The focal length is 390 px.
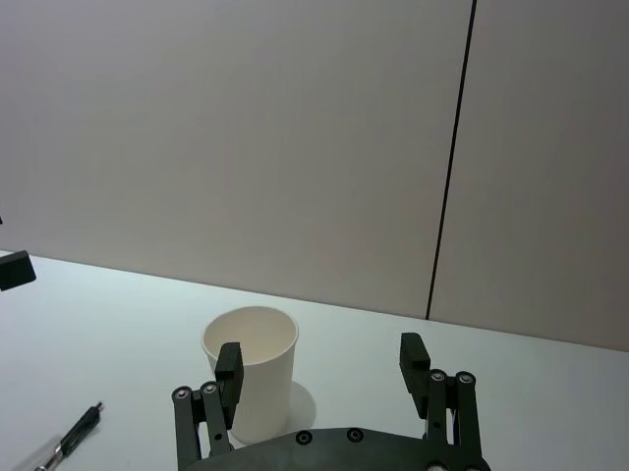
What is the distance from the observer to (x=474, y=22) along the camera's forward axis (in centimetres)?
39.0

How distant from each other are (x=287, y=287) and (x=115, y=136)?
33.4cm

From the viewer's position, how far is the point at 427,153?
453 mm

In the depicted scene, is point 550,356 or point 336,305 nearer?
point 550,356

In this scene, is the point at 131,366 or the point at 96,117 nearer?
the point at 131,366

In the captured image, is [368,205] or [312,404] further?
[368,205]

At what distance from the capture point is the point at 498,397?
1.389 ft

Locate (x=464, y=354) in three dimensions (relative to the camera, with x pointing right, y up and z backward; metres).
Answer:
(0.189, -0.149, -0.481)

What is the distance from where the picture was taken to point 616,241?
1.415 feet

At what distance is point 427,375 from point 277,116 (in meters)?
0.404

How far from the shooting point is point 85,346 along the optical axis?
50.0cm

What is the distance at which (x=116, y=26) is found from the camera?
0.491 metres

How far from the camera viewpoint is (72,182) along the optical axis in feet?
2.013

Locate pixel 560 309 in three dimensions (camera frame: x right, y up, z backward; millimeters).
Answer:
(311, -93, -482)

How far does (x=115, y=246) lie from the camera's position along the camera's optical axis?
646 millimetres

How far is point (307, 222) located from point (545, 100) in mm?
309

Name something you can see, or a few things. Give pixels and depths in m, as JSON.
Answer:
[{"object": "cup", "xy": [262, 369], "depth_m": 0.323}]
